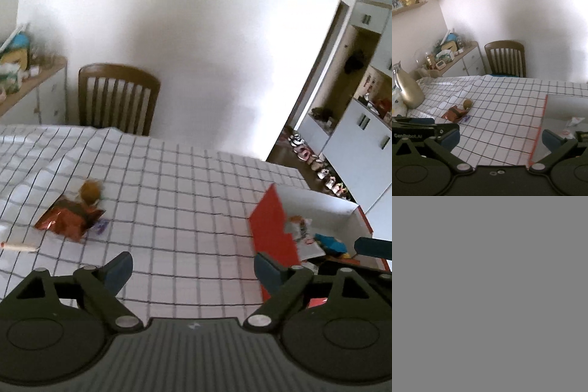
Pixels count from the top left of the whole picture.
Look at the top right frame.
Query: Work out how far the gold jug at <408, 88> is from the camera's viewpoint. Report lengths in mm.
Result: Looks like 636 mm.
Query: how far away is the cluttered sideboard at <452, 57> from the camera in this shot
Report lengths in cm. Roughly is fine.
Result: Estimated at 107 cm.
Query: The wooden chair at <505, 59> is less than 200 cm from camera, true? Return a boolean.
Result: true
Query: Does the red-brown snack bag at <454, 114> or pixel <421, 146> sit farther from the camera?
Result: The red-brown snack bag at <454, 114>.
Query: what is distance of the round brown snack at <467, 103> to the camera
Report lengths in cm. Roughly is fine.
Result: Somewhere near 55 cm.
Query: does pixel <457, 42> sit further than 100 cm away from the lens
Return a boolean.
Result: true
